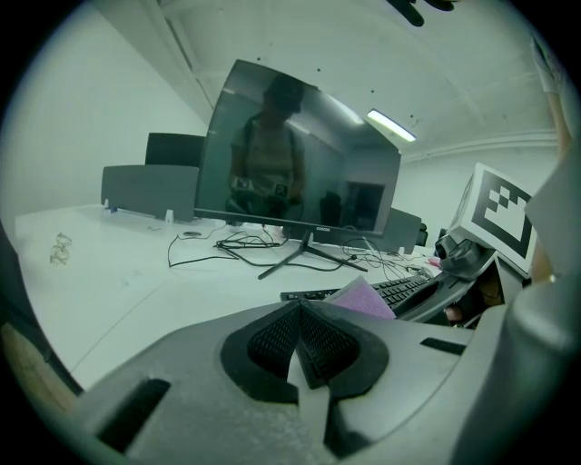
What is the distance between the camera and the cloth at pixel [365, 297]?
11.8 cm, roughly.
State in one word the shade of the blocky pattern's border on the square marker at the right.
black
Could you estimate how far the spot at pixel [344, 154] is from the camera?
It's 33.2 cm away.
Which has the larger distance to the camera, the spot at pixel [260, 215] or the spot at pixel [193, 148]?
The spot at pixel [193, 148] is the farther one.
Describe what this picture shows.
A fisheye view over a gripper shows a white desk with a dark monitor reflecting a person, tangled black cables, a keyboard, a purple item and a black-and-white marker on the right.
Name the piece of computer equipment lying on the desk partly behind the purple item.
a black keyboard
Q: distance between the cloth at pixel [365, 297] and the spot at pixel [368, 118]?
Best guess: 382.6 cm.
